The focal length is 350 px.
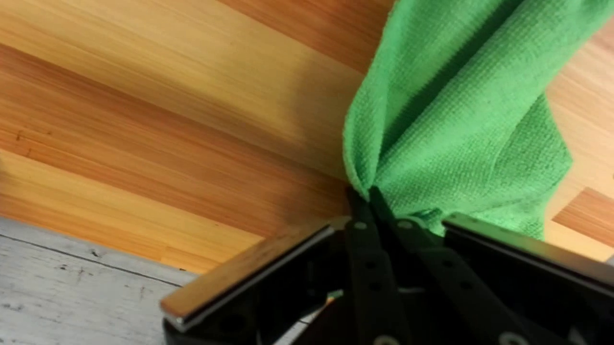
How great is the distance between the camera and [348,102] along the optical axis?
192 mm

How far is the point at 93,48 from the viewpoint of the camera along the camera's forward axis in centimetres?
17.5

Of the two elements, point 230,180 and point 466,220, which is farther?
point 230,180

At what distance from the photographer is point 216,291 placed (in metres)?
0.09

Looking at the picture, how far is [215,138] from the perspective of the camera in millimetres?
201

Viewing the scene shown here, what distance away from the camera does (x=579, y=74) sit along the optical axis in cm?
18.6

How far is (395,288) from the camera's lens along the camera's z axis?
0.09 m

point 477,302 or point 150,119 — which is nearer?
point 477,302

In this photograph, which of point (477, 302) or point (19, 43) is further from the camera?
point (19, 43)

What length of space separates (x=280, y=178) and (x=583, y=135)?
0.18 m

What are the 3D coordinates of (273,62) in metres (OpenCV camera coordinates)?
(-0.018, -0.057, 0.180)

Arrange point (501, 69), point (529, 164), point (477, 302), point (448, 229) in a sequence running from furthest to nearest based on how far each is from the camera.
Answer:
point (529, 164) → point (501, 69) → point (448, 229) → point (477, 302)

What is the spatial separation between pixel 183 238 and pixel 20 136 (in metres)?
0.11

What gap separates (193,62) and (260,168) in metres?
0.07

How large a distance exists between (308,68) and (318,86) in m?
0.01

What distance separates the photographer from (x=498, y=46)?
6.32 inches

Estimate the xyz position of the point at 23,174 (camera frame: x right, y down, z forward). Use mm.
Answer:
(-169, 0, 210)

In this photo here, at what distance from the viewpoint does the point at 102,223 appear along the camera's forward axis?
23.0cm

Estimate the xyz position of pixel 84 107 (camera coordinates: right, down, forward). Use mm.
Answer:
(-120, -36, 190)

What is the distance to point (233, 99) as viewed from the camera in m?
0.19

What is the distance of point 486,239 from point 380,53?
9.0 centimetres

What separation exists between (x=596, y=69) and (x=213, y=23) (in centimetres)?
19.9

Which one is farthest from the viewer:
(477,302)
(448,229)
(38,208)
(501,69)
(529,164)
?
(38,208)
